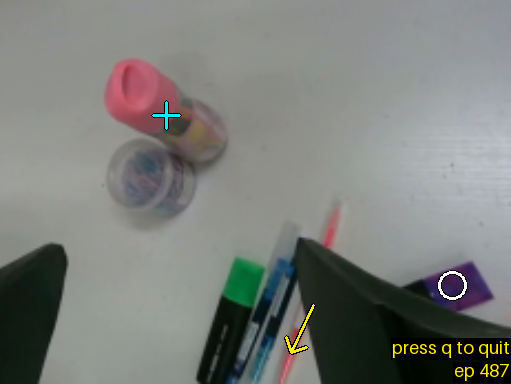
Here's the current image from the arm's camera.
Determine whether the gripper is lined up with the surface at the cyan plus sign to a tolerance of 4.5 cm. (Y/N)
N
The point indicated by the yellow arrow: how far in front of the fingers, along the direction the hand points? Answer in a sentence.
That'd be 3.1 cm.
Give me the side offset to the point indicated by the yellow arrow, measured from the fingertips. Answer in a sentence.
That's 7.7 cm to the right.
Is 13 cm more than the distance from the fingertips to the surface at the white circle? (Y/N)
N
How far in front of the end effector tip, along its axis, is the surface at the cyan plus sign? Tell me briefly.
Something like 14.1 cm.
